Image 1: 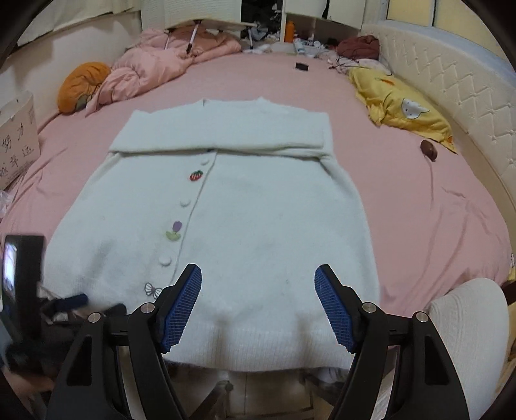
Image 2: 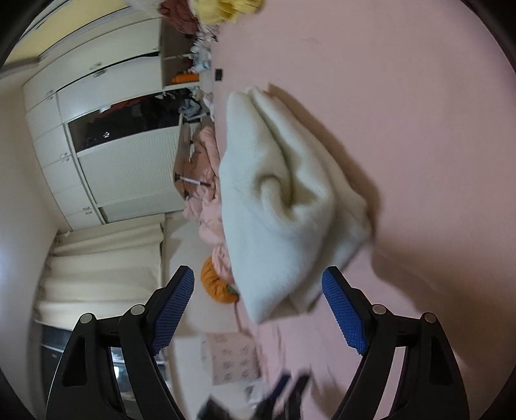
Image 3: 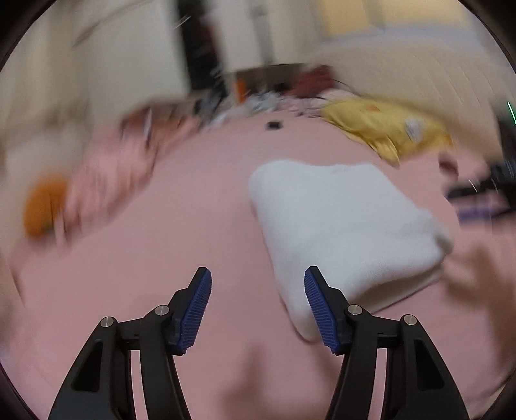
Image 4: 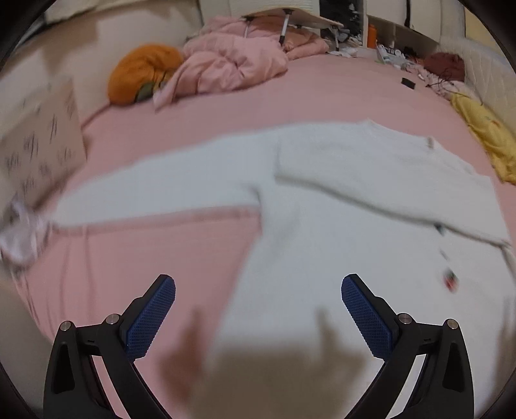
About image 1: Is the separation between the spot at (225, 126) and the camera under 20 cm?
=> No
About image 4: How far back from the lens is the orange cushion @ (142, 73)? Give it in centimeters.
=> Roughly 47.6 cm from the viewpoint.
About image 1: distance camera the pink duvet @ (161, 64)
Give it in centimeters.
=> That's 59.4 cm.
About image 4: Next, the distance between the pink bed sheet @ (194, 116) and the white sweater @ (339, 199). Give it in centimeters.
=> Around 38.1 cm, point to point.
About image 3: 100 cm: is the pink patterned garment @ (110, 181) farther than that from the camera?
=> No
